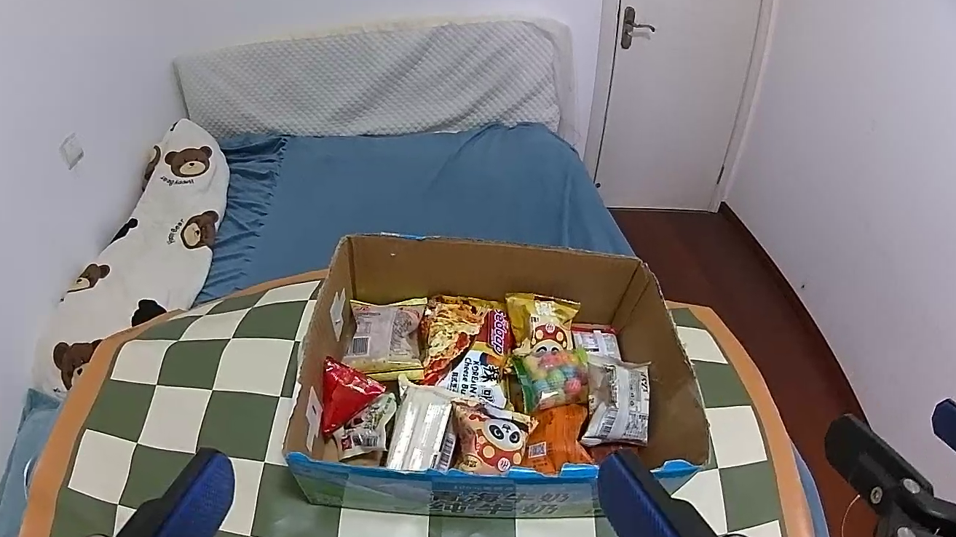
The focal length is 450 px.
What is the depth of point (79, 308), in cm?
84.9
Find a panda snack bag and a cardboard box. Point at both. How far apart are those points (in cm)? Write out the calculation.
Panda snack bag: pixel (492, 435), depth ≈ 35.2 cm
Cardboard box: pixel (383, 268), depth ≈ 46.3 cm
Offset across the image ≈ 17.6 cm
Depth offset = 46.3 - 35.2 = 11.1 cm
Straight-line distance = √(offset across the image² + depth offset²) = √(17.6² + 11.1²) = 20.8 cm
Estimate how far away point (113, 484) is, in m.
0.354
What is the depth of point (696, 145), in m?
1.714
